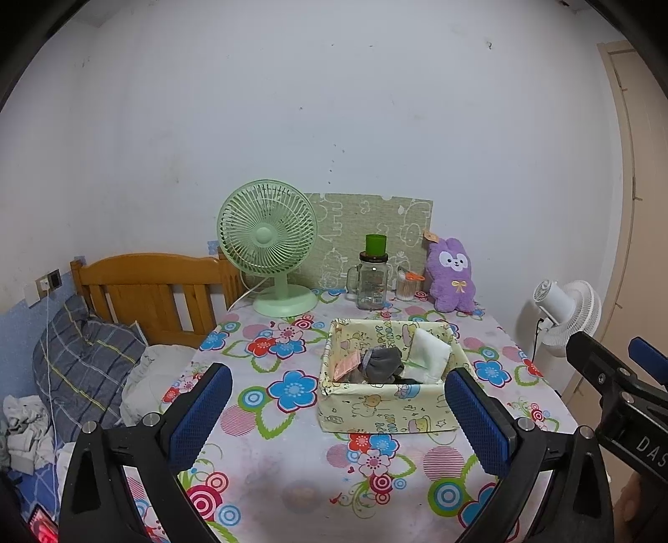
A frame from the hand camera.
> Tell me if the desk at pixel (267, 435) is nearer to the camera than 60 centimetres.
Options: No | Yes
Yes
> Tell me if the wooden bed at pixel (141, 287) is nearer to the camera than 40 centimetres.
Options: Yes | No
No
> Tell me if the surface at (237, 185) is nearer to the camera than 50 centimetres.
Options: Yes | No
No
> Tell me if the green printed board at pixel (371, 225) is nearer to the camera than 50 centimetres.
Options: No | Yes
No
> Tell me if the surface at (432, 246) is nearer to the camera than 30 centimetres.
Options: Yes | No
No
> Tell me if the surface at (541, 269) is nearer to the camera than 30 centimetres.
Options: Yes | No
No
